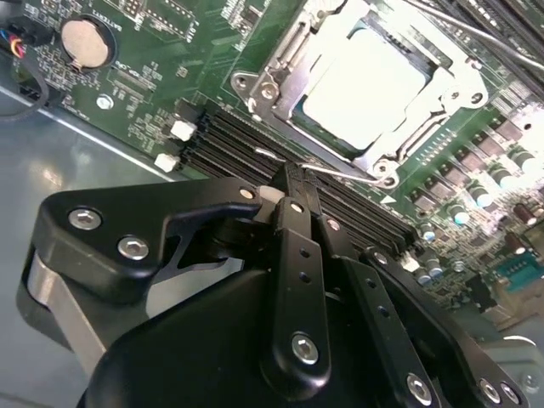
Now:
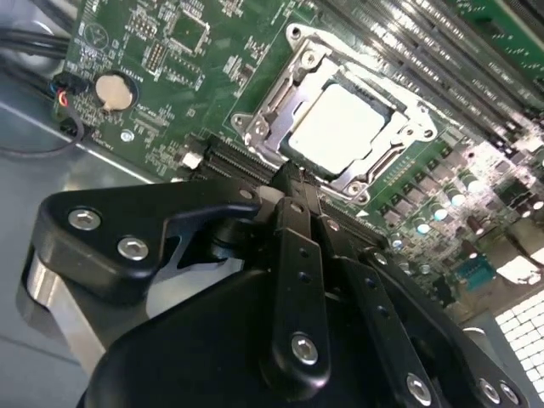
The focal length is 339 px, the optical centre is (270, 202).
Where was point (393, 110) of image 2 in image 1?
[437, 65]
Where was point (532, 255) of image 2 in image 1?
out of view
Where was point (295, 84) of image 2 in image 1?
[312, 31]
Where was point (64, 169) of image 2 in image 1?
[23, 140]
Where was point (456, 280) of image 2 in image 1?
[495, 279]
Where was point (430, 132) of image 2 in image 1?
[479, 96]
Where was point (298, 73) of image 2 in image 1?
[317, 17]
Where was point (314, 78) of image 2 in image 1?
[336, 23]
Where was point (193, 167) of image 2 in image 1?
[184, 139]
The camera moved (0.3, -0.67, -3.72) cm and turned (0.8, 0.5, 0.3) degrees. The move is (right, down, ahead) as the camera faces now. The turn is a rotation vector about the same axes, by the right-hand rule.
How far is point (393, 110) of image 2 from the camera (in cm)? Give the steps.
Match in image 1: (437, 65)
Lens distortion: small
Without the rotation = (437, 65) rotated by (-0.8, -0.5, -0.3) degrees = (432, 70)
Parallax in y = 70 − 110 = -40 px
Pixels from centre = 70 − 202 = -132 px
Depth = (focal length × move down − pixels from centre × move ahead) ÷ parallax = (339 × (-0.67) − (-132) × (-3.72)) ÷ (-40) = (-227.13 − 491.04) ÷ (-40) = -718.17 ÷ (-40) = 18.0 cm
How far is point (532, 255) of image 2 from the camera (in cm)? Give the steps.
Match in image 1: out of view, so can't triangulate
Estimated depth ≈ 20.5 cm
